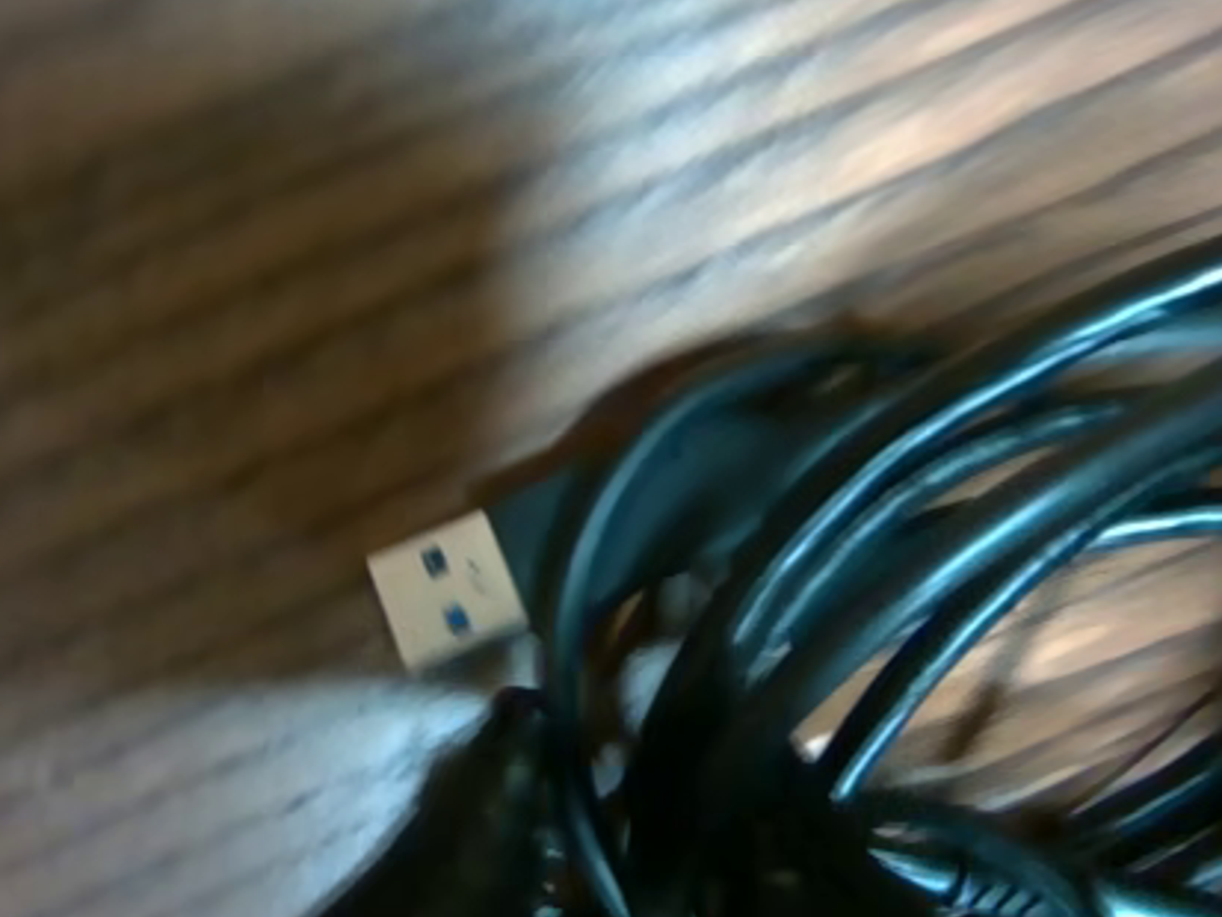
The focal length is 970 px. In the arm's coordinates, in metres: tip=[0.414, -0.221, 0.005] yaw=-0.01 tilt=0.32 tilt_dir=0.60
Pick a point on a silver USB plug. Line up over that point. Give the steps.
Silver USB plug: at (448, 599)
Where the gripper would land: (634, 741)
Offset right in the picture ≈ -0.016 m
Offset up in the picture ≈ 0.013 m
Picture right, in the arm's axes = (cos(yaw), sin(yaw)) = (cos(-0.01), sin(-0.01)) = (1.000, -0.010)
Picture up, in the arm's axes = (-sin(yaw), cos(yaw)) = (0.010, 1.000)
Move = offset right × picture right + offset up × picture up = -0.016 × (1.000, -0.010) + 0.013 × (0.010, 1.000) = (-0.016, 0.013) m
Target = tip + move = (0.414, -0.221) + (-0.016, 0.013) = (0.398, -0.208) m
Distance to move = √((-0.016)² + 0.013²) = 0.021 m
Lined up already (within 0.02 m)? 0.021 ≥ 0.02, so no
